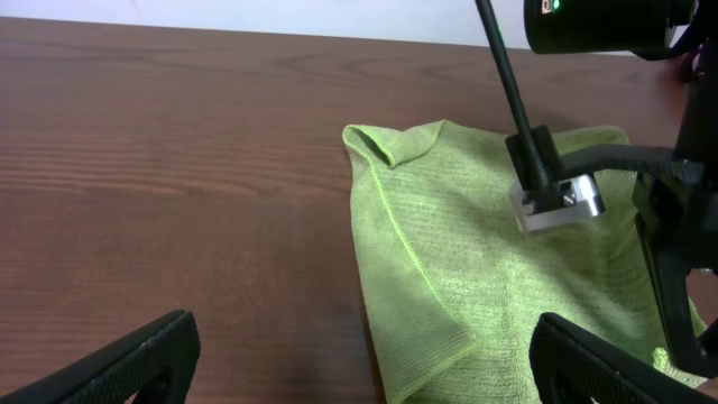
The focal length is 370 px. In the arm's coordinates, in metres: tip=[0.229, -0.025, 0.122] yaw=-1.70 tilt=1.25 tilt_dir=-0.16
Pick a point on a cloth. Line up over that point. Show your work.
Cloth: pixel (465, 278)
Where the gripper would land: below the picture
Offset right in the picture ≈ 0.091 m
Offset up in the picture ≈ 0.111 m
Picture right, in the arm's axes = (cos(yaw), sin(yaw)) = (cos(-1.70), sin(-1.70)) = (-0.129, -0.992)
Picture up, in the arm's axes = (-sin(yaw), cos(yaw)) = (0.992, -0.129)
Move = offset right * picture right + offset up * picture up = 0.091 * (-0.129, -0.992) + 0.111 * (0.992, -0.129) = (0.098, -0.105) m
Target = tip + move = (0.229, -0.025) + (0.098, -0.105) = (0.327, -0.130) m
Distance to move = sqrt(0.098^2 + (-0.105)^2) = 0.144 m
Lined up before moving (within 0.02 m)? 0.144 >= 0.02, so no
